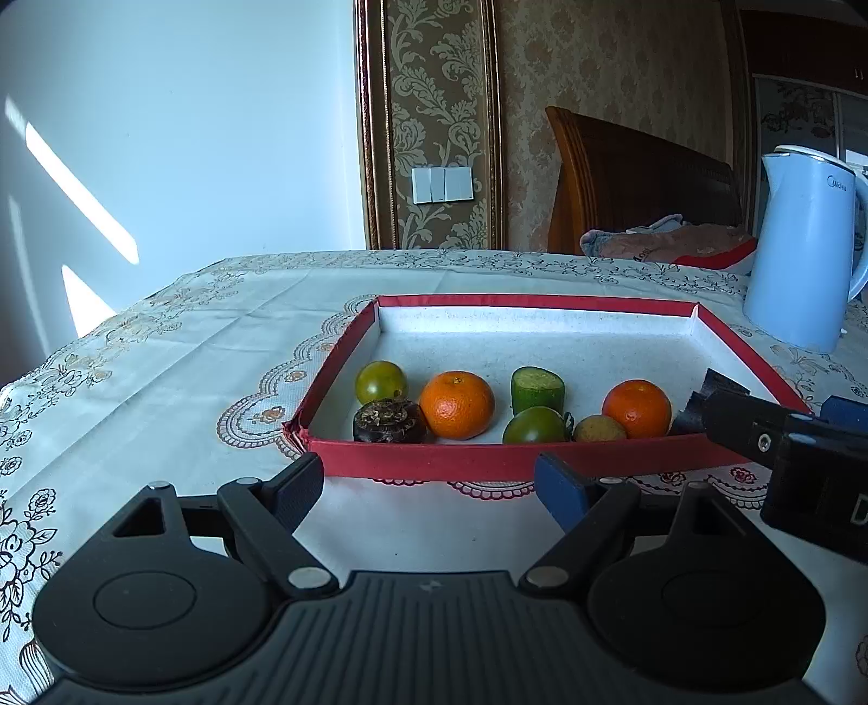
(1) Is the orange at pixel column 456, row 402 too wide to grasp if the fingers open to 6 centimetres?
[1] No
[2] Yes
Solution: 1
(2) In the frame, is the green fruit at pixel column 381, row 378 to the right or to the left of the tray at pixel column 598, row 341?
[1] right
[2] left
Solution: 2
(3) If the robot picked up the tray at pixel column 598, row 341, which horizontal direction would it need to carry it to reach the orange at pixel column 456, row 402?
[1] right
[2] left
Solution: 2
(4) The tray at pixel column 598, row 341 is the goal; which way does the orange at pixel column 456, row 402 move relative to the camera: farther or closer?
[1] closer
[2] farther
Solution: 2
